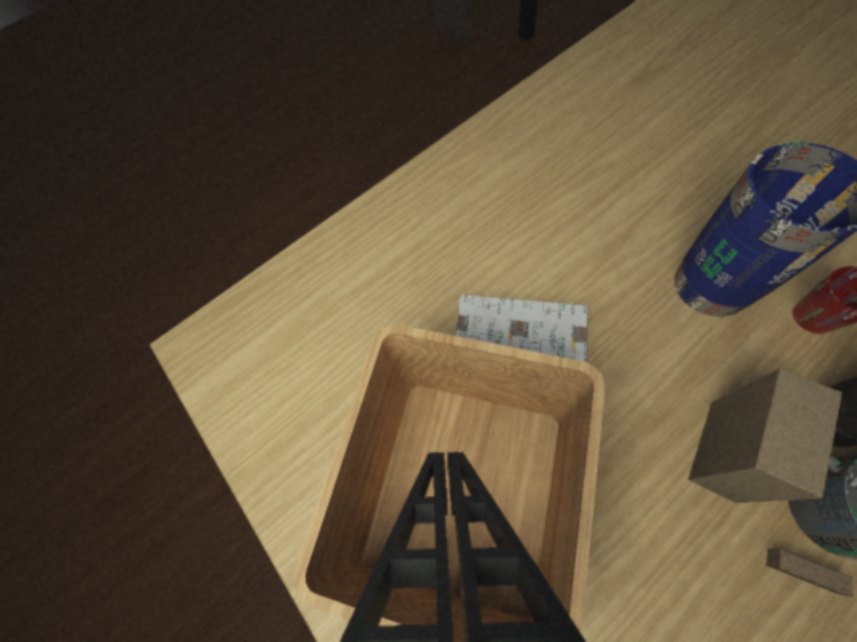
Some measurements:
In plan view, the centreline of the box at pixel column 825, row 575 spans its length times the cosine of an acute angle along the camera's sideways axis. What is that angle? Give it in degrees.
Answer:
Approx. 22 deg.
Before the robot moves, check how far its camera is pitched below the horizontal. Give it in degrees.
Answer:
Approx. 64 deg.
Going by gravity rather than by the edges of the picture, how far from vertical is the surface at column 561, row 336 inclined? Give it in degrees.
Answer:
Approx. 90 deg.
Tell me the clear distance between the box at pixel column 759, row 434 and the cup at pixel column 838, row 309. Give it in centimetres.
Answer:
Approx. 12 cm.
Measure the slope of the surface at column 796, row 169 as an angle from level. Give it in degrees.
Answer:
Approx. 90 deg.
